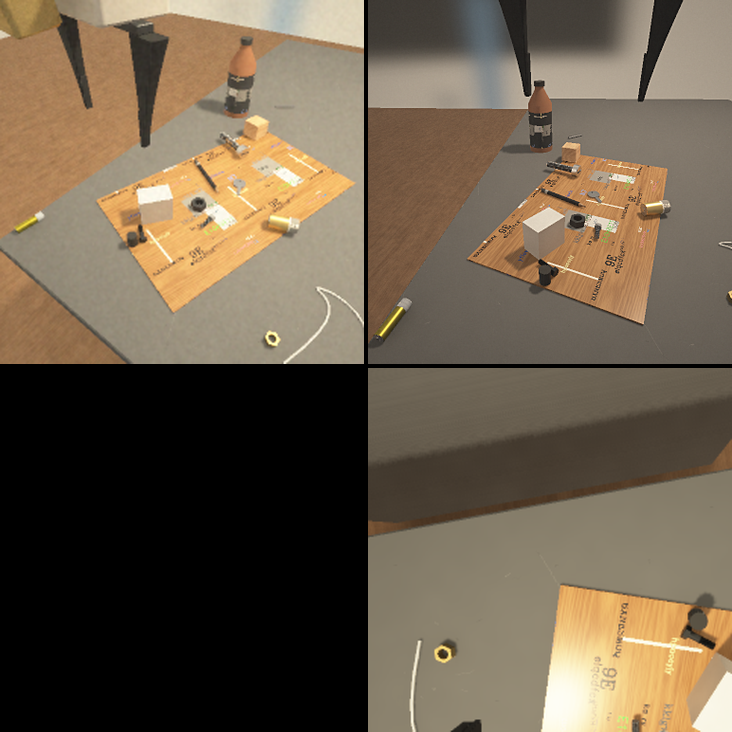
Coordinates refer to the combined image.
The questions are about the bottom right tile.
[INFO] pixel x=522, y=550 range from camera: 38 centimetres
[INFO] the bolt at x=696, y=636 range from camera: 32 centimetres
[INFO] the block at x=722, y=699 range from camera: 28 centimetres
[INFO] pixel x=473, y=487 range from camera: 103 centimetres
